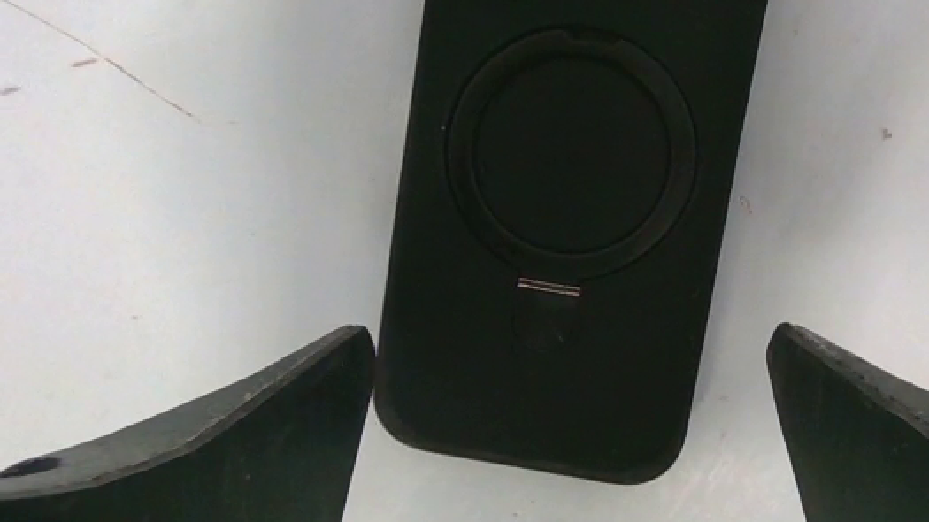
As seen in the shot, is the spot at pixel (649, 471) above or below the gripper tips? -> Below.
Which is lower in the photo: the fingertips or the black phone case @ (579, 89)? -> The fingertips.
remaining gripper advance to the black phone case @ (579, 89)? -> 51 millimetres.
